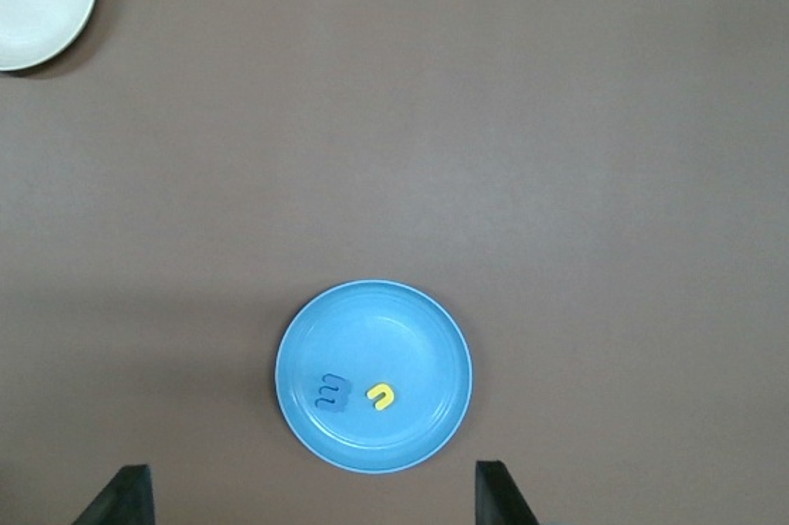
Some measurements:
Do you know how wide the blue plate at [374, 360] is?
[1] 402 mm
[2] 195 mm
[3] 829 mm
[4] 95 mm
2
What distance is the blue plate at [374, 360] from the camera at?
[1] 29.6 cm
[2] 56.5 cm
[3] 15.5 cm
2
